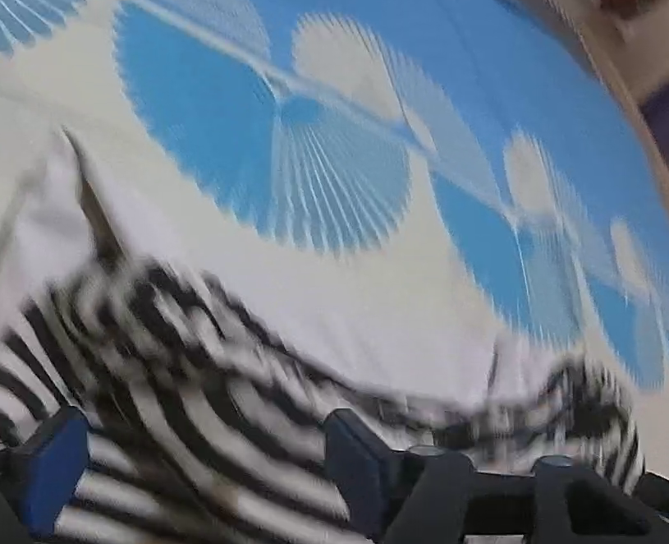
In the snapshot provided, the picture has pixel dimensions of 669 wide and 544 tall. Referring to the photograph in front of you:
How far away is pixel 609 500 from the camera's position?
0.276 feet

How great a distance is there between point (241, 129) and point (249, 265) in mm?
106

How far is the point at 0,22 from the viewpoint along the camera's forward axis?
288 mm

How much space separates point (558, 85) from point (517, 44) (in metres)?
0.126

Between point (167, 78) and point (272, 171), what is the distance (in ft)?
0.297

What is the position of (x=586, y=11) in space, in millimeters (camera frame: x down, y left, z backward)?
(-705, -732, -1481)

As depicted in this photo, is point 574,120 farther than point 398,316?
Yes

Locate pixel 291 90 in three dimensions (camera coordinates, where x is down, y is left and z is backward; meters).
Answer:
(-0.138, 0.030, -0.451)

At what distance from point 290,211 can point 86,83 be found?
0.148 meters

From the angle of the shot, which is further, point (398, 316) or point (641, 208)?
point (641, 208)

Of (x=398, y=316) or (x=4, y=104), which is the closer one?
(x=4, y=104)

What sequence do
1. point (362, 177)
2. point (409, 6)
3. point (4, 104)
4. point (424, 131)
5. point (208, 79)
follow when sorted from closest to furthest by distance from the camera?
point (4, 104) < point (208, 79) < point (362, 177) < point (424, 131) < point (409, 6)

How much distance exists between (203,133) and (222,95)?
46 mm

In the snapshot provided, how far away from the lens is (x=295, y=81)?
1.515 feet

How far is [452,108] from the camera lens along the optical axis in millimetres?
643

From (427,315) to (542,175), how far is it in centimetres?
40.1

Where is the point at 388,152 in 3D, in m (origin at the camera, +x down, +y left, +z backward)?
(-0.099, -0.047, -0.503)

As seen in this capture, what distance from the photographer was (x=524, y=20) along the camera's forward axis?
1112mm

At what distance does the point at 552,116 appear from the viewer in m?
0.905

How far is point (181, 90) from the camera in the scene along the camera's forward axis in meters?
0.366

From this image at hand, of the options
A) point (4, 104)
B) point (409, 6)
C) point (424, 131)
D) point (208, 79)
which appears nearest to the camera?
point (4, 104)

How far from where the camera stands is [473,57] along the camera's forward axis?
776 millimetres

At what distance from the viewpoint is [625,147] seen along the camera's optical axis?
119.2 cm
